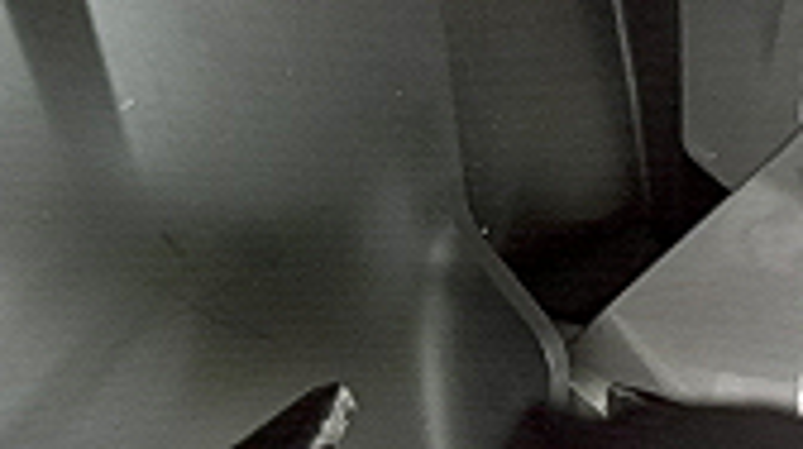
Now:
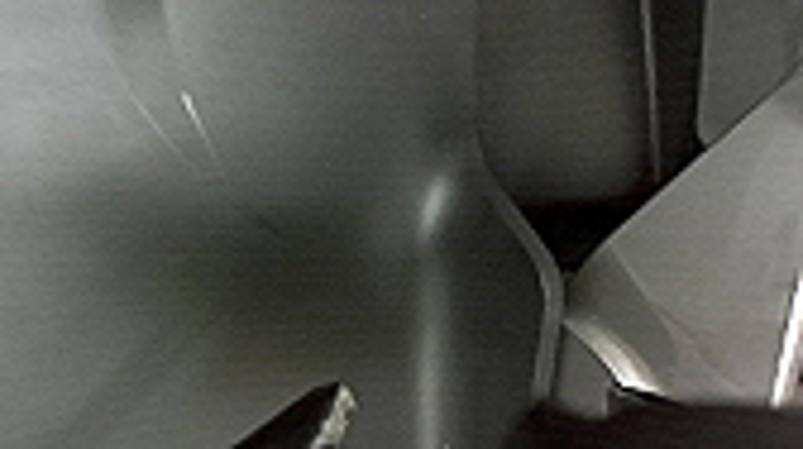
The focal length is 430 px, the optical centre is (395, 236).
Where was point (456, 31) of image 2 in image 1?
[434, 101]
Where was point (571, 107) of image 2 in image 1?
[555, 139]
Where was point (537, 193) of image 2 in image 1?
[529, 229]
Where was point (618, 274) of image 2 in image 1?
[616, 336]
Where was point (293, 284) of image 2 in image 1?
[298, 379]
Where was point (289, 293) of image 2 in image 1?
[294, 390]
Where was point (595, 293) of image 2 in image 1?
[594, 353]
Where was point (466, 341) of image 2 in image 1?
[472, 404]
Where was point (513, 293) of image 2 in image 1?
[515, 359]
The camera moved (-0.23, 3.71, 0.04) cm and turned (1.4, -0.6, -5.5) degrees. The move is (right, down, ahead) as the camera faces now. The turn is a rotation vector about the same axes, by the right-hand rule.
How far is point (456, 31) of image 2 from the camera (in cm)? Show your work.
In image 1: (434, 101)
Lens distortion: small
Without the rotation = (434, 101) rotated by (-1.4, 0.6, 5.5) degrees = (450, 117)
Parallax in y = 117 - 31 = 86 px
Pixels from centre = 117 - 236 = -119 px
Depth = (focal length × move down - pixels from centre × move ahead) / parallax = (430 × 3.71 - (-119) × 0.04) / 86 = (1595.3 - (-4.76)) / 86 = 1600.06 / 86 = 18.6 cm
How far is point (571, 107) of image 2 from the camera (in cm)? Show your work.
In image 1: (555, 139)
Lens distortion: small
Without the rotation = (555, 139) rotated by (-1.4, 0.6, 5.5) degrees = (567, 166)
Parallax in y = 166 - 107 = 59 px
Pixels from centre = 166 - 236 = -70 px
Depth = (focal length × move down - pixels from centre × move ahead) / parallax = (430 × 3.71 - (-70) × 0.04) / 59 = (1595.3 - (-2.8)) / 59 = 1598.1 / 59 = 27.1 cm
